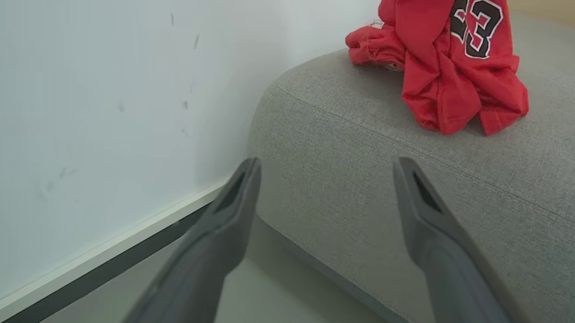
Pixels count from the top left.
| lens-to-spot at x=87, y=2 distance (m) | 0.40 |
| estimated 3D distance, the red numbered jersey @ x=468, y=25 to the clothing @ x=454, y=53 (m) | 0.04 |
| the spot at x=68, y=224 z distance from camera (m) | 0.49 |
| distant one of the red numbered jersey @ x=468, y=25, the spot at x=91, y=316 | spot at x=91, y=316 |
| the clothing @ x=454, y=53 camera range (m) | 0.35 |
